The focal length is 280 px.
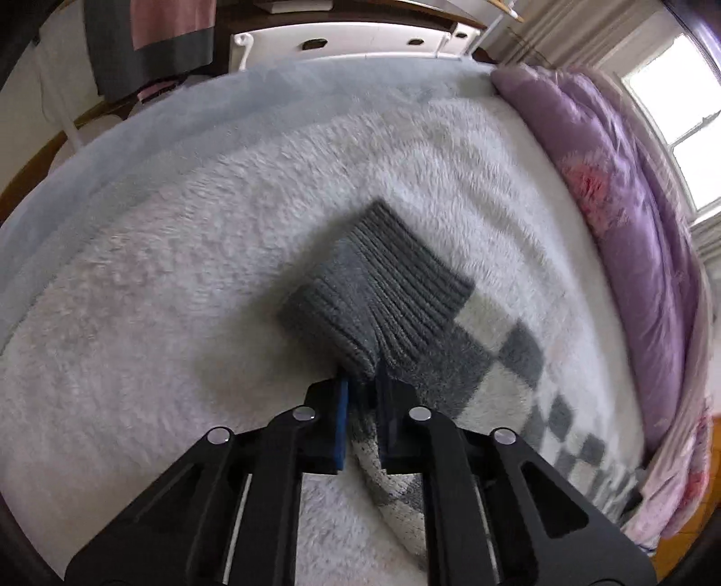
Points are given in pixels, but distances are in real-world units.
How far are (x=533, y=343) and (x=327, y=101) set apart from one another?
204 mm

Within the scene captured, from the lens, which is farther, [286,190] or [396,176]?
[396,176]

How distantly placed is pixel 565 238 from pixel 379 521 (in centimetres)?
26.3

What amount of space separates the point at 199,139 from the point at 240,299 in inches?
3.57

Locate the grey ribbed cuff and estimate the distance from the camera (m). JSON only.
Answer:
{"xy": [373, 288], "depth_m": 0.123}

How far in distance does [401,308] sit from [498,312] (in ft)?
0.219

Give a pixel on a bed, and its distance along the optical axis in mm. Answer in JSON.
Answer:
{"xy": [180, 252], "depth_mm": 102}

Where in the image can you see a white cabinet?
(351, 45)

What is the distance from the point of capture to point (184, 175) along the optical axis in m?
0.109

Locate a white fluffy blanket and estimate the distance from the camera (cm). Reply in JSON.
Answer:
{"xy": [180, 279], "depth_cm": 10.1}

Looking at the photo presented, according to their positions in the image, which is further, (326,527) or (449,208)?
(449,208)

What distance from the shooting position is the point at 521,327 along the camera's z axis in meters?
0.155

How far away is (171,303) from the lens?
9.8 cm

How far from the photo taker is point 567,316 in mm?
182

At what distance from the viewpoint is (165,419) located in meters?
0.085

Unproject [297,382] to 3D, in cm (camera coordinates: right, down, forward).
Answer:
(-2.6, 3.9, 11.1)

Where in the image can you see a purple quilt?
(621, 189)

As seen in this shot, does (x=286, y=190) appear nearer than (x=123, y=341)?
No

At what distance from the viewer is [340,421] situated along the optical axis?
0.261 feet

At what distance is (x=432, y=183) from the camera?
15.4 centimetres

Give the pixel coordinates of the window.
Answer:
(675, 116)

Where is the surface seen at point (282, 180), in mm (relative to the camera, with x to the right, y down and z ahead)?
(-38, -54, 125)

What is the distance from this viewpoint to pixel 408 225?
14.0cm
